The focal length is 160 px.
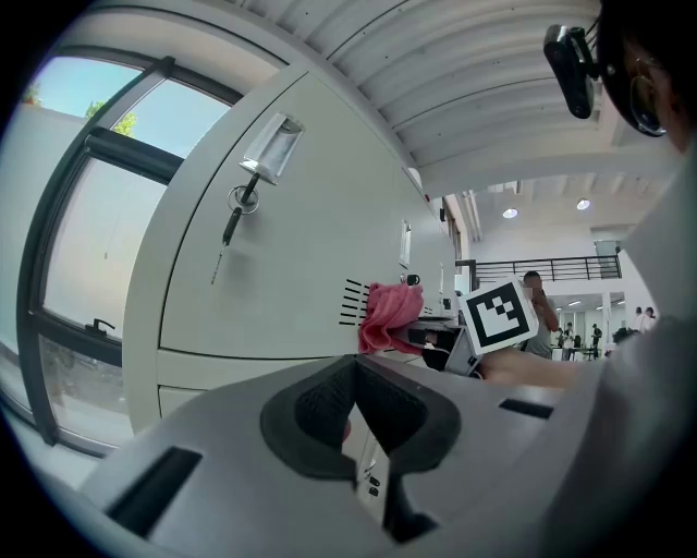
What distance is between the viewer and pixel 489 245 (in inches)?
185.16

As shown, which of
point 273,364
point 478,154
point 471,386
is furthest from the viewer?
point 478,154

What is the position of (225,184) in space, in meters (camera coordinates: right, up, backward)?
(-0.111, 0.082, -0.114)

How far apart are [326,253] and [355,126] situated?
258 mm

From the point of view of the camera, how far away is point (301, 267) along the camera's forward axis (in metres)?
0.17

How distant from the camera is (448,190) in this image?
1300mm

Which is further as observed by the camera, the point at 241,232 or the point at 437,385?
the point at 241,232

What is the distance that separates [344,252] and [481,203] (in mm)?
5614

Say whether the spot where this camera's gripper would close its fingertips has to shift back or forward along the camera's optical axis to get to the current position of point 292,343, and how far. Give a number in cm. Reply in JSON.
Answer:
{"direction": "forward", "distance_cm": 4.7}

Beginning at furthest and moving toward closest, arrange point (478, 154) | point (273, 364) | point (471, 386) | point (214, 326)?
1. point (478, 154)
2. point (273, 364)
3. point (214, 326)
4. point (471, 386)

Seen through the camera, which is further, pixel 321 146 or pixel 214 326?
pixel 321 146

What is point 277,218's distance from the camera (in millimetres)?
151

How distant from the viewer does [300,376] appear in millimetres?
77

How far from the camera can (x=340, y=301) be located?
206 millimetres

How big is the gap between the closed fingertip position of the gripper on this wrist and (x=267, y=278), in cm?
10.5

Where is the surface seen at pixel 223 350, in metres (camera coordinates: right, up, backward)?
(-0.106, -0.062, -0.111)

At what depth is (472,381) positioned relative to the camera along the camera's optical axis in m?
0.06

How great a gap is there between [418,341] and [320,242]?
0.18m

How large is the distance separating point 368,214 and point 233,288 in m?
0.21

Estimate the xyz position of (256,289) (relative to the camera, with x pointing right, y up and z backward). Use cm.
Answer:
(-8.4, -1.1, -13.5)

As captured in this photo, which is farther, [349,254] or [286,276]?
[349,254]

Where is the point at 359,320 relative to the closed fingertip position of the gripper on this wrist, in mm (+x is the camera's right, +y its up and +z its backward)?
(5, -10, -120)

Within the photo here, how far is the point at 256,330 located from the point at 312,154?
0.703ft

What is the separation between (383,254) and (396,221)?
92mm

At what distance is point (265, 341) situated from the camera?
0.14 meters

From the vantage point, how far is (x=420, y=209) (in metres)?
0.43

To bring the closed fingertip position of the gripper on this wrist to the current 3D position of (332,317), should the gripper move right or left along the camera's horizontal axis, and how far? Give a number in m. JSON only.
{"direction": "left", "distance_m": 0.030}
